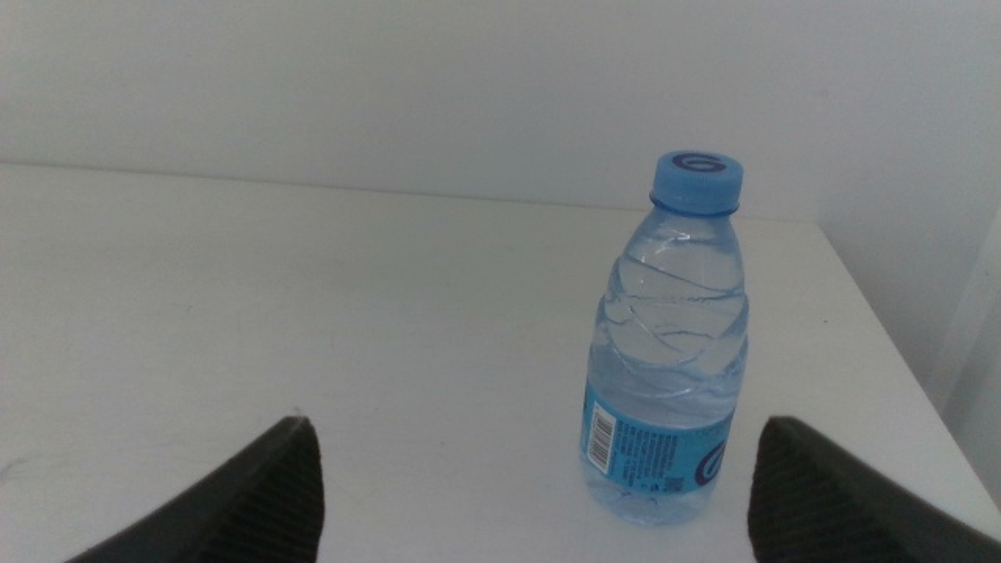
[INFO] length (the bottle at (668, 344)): 15.8 cm
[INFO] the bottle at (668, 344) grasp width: 6.0 cm
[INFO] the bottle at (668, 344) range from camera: 26.6 cm
